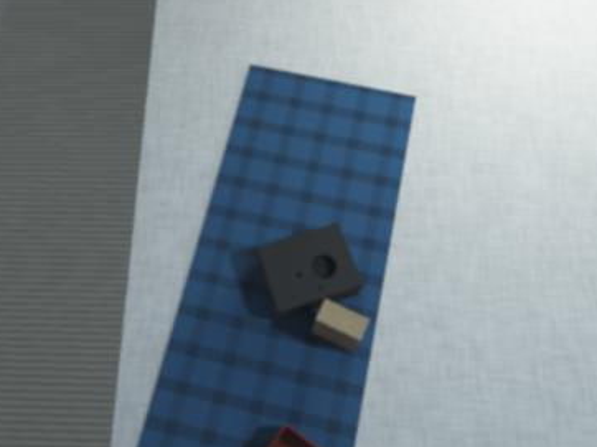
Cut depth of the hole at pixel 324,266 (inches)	0.5
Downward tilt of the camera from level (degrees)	70
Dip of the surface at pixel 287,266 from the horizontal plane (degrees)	1
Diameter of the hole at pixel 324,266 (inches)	1.0
